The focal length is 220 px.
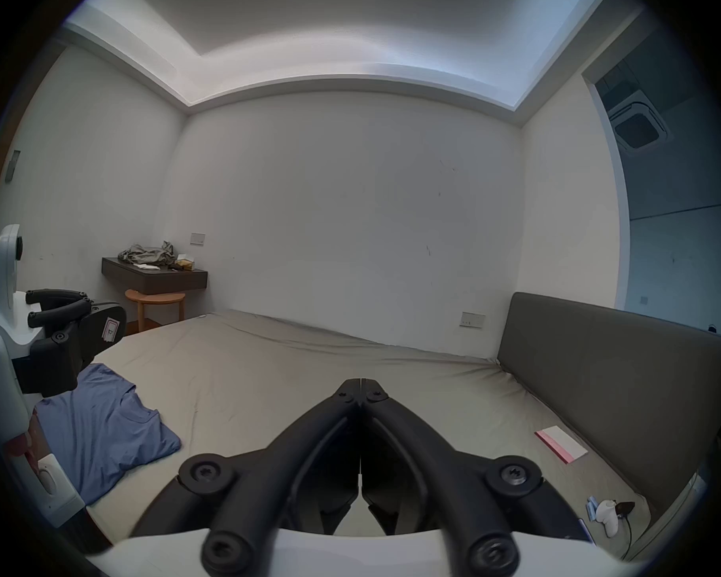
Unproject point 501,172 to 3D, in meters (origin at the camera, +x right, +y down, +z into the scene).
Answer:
(1.022, -0.841, 1.273)

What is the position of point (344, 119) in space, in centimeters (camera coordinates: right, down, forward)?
(-12.0, -125.1, 135.3)

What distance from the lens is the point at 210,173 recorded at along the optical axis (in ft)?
4.87

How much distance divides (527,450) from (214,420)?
976 millimetres

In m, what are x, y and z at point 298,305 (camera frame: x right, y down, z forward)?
(-0.423, 0.117, 1.488)

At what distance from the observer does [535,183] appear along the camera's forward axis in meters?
1.12

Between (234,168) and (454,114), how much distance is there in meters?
1.78

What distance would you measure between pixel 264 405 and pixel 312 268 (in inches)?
38.88

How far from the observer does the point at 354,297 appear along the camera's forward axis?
4.738 ft

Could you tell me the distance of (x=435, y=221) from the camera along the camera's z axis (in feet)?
4.45

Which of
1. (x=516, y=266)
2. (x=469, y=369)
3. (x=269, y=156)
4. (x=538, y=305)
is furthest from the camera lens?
(x=269, y=156)

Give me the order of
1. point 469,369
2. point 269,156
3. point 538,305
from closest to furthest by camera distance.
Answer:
point 538,305
point 469,369
point 269,156

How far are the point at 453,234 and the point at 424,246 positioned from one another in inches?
8.21

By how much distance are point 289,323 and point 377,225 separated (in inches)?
34.59

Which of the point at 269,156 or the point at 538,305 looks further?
the point at 269,156

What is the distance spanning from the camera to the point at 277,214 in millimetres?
1457

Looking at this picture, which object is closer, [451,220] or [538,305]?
[538,305]

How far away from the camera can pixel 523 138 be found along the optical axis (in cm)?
120.7

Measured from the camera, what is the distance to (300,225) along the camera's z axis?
4.742ft

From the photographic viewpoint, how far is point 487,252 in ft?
4.38

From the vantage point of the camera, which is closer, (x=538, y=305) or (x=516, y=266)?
(x=538, y=305)

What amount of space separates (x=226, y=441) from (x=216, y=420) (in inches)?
3.55

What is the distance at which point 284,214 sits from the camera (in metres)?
1.45
